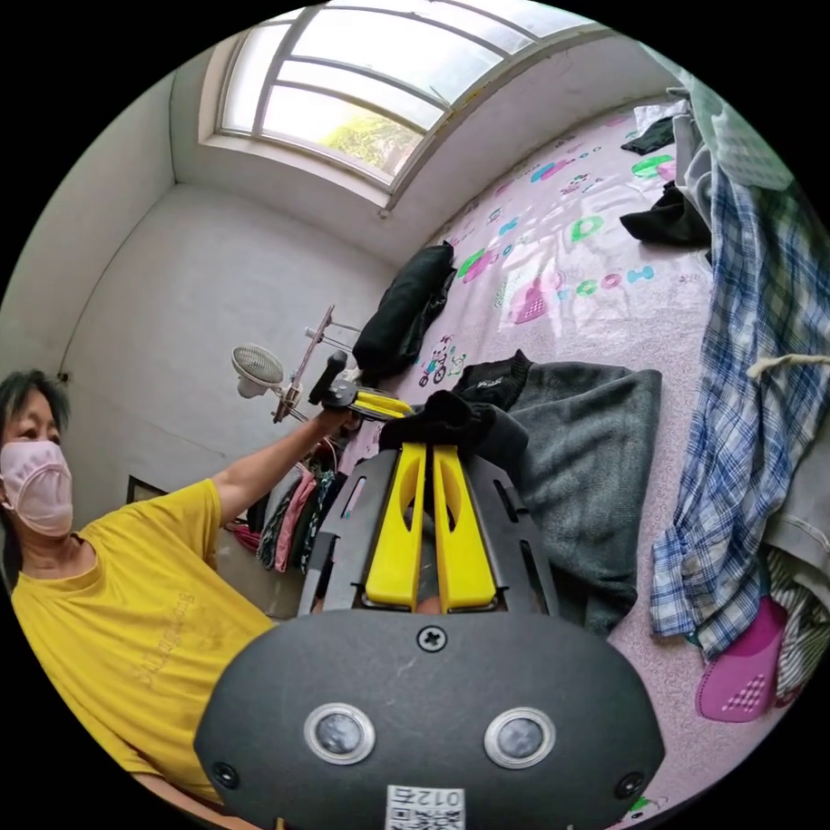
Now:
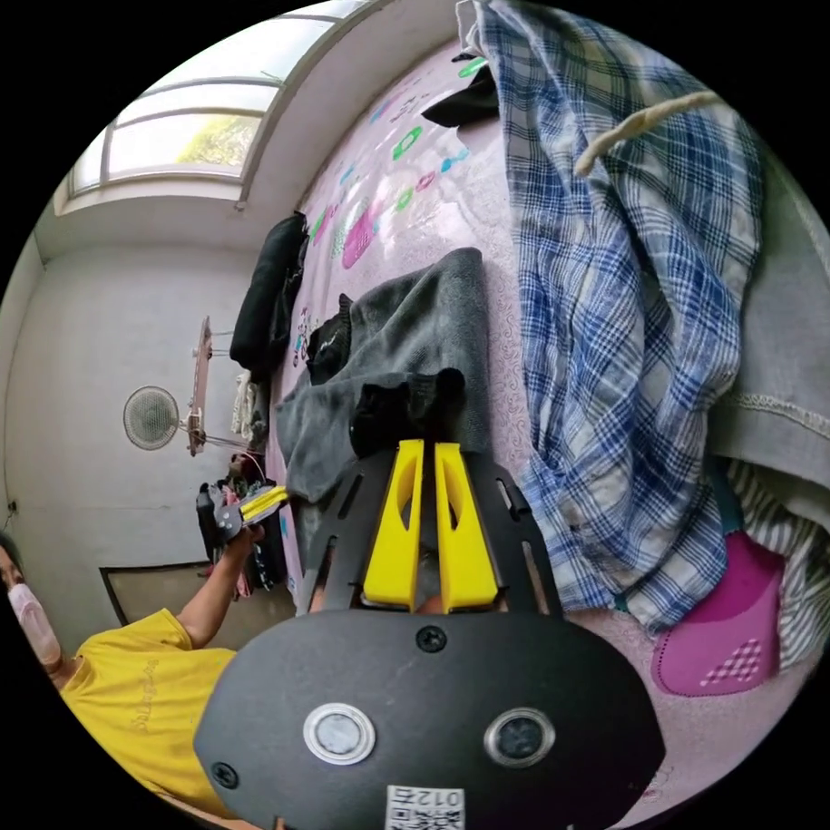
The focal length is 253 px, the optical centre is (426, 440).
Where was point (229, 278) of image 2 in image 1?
[355, 277]
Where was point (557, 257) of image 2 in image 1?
[716, 408]
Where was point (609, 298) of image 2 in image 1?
[742, 453]
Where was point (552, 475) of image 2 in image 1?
[679, 543]
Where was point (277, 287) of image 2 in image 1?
[418, 306]
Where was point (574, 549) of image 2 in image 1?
[680, 592]
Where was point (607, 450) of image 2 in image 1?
[723, 529]
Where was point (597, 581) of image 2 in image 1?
[688, 616]
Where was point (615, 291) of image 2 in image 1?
[746, 450]
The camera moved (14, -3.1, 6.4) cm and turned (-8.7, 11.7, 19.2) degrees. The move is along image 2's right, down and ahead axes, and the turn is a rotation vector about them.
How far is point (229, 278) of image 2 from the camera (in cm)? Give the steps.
Same point in image 1: (355, 277)
Lens distortion: too large to triangulate
Estimated depth ≈ 147.0 cm
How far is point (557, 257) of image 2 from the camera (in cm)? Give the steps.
Same point in image 1: (716, 408)
Lens distortion: too large to triangulate
Estimated depth ≈ 11.9 cm
